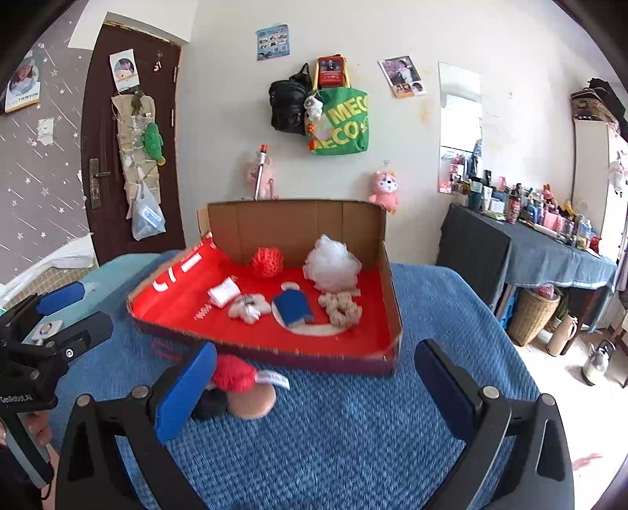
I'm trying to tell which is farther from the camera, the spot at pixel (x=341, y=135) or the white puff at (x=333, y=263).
The spot at pixel (x=341, y=135) sits farther back.
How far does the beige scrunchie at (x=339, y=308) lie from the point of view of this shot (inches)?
13.0 in from the camera.
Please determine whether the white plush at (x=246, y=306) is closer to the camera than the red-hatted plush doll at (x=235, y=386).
No.
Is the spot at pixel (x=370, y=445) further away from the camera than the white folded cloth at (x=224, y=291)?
No.
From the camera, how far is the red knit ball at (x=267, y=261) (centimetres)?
Around 40.5 cm.
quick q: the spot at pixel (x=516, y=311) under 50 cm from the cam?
No.
